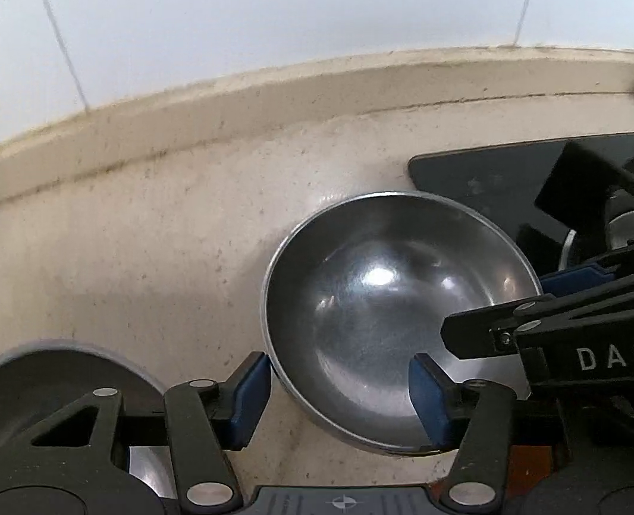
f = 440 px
Is the camera more than 700 millimeters away from the spot at (24,171)? Yes or no?
no
farther from camera: the spot at (369,312) than the spot at (155,56)? Yes or no?
no
I need the actual distance from the spot at (481,15) to the spot at (395,173), not the on-screen one. Answer in a sentence.
Going straight from the spot at (481,15) to the spot at (395,173) covers 141 millimeters.
Please give distance of the spot at (24,171) from the spot at (369,312). Answer in a sentence.
From the spot at (24,171) to the spot at (369,312) it is 267 millimeters.
ok so the spot at (354,298) and the spot at (395,173), which one is further away from the camera in this shot
Answer in a sentence.
In this photo, of the spot at (354,298) and the spot at (395,173), the more distant one is the spot at (395,173).
Measure how far the spot at (155,56) and the spot at (354,298) are from each other. Answer in a sentence.
The direct distance between the spot at (155,56) and the spot at (354,298) works out to 200 millimeters.
Quick one: depth of the spot at (93,69)? Answer in a sentence.
Measured from the camera, the spot at (93,69) is 244 millimeters away.
